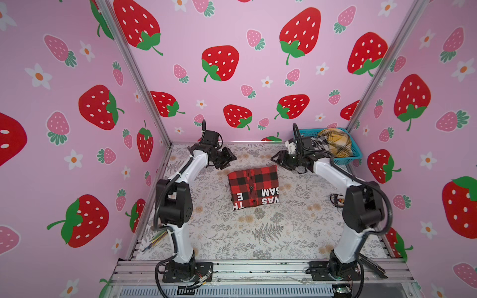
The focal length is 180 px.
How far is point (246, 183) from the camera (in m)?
0.905
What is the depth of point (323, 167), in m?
0.632
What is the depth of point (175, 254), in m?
0.602
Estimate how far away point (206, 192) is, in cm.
99.9
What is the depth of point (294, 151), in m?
0.856
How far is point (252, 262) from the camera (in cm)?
78.4
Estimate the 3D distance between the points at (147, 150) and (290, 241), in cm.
89.7
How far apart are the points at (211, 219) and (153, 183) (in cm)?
45.3
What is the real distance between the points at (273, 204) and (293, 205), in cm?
10.5
